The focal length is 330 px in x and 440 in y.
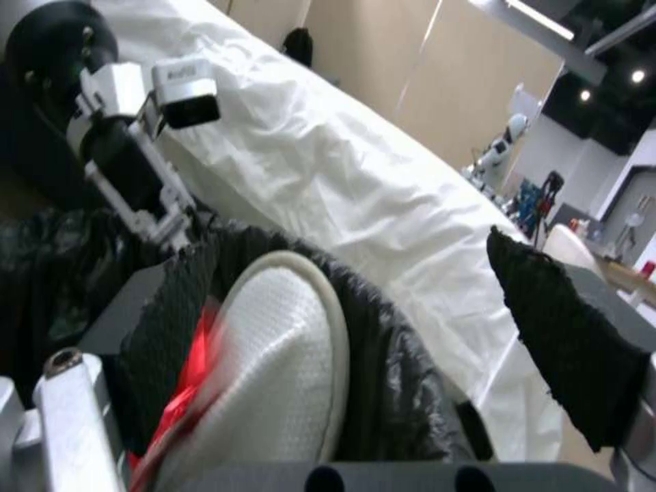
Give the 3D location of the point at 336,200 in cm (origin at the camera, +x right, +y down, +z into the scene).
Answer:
(1.0, -4.8, 48.3)

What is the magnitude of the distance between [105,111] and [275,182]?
28.4 centimetres

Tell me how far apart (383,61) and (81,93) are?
12.427 ft

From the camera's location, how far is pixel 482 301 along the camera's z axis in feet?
1.476

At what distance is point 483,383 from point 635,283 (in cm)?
238.5

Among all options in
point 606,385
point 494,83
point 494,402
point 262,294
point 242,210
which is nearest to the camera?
point 606,385

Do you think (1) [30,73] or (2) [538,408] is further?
(2) [538,408]

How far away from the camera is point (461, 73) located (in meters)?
3.472

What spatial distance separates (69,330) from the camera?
218mm

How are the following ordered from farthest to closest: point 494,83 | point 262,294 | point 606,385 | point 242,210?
point 494,83, point 242,210, point 262,294, point 606,385

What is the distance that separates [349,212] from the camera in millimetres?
477

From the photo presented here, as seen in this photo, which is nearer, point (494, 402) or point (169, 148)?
point (494, 402)

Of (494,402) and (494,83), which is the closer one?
(494,402)

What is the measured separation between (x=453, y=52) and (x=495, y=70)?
0.447 m

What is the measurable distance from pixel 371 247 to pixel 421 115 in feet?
11.267

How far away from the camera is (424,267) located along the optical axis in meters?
0.470

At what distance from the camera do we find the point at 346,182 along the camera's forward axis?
483mm

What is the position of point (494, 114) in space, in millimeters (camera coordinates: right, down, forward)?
(1700, -1009, 3419)

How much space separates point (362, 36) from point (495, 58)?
139.7cm

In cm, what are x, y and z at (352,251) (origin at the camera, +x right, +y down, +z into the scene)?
(3.3, 0.7, 46.9)

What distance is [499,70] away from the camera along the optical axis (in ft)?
11.118

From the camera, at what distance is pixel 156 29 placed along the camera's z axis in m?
0.506

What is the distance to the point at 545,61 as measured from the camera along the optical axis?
3.294 m
